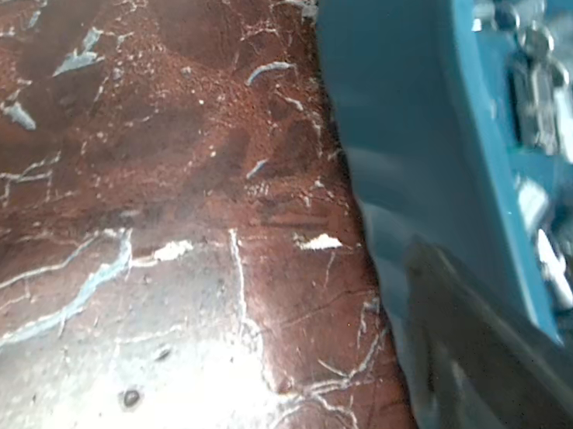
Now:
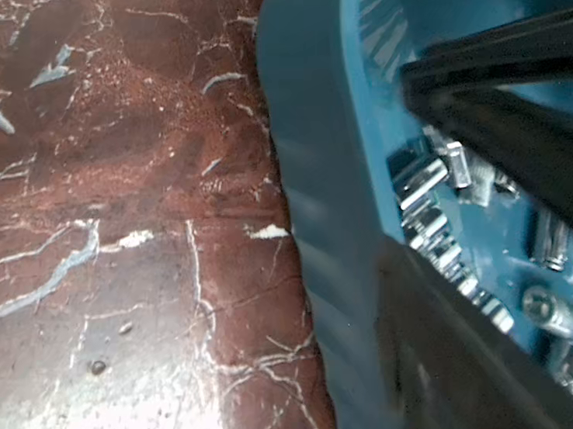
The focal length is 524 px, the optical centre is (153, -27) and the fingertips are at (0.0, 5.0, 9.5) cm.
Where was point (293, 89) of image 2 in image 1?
[362, 76]
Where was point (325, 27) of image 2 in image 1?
out of view
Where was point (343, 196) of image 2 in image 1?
[434, 197]
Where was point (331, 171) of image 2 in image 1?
[418, 168]
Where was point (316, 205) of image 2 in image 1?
[376, 209]
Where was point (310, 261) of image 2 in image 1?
[384, 272]
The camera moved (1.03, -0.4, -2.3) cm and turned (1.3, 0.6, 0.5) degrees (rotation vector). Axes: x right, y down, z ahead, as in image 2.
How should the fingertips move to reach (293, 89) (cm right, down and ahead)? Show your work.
In image 1: (362, 76)
Lens distortion: small
With the camera's turn undone = (362, 76) rotated by (-1.3, -0.6, -0.5) degrees = (358, 86)
Disparity in x = 358 - 293 = 65 px
Pixels from centre = 358 - 153 = 205 px
Depth = (focal length * move right - pixels from centre * move ahead) / disparity = (524 * 1.03 - 205 * (-2.3)) / 65 = (539.72 - (-471.5)) / 65 = 1011.22 / 65 = 15.6 cm
Right of the camera ≈ 4.1 cm
Down from the camera ≈ 3.2 cm
Offset = (right, down, depth) - fingertips = (4.1, 3.2, 15.6) - (0.0, 5.0, 9.5) = (4.1, -1.8, 6.1) cm
Between the fingers? no
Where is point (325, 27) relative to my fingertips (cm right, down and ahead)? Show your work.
In image 1: out of view, so can't triangulate
Estimated depth ≈ 13.5 cm
Right of the camera = (x - centre x) * depth / focal length = (325 - 153) * 13.5 / 524 = 4.4 cm
Down from the camera = (y - centre y) * depth / focal length = (27 - (-27)) * 13.5 / 524 = 1.4 cm
Offset = (right, down, depth) - fingertips = (4.4, 1.4, 13.5) - (0.0, 5.0, 9.5) = (4.4, -3.6, 4.0) cm
Between the fingers? no
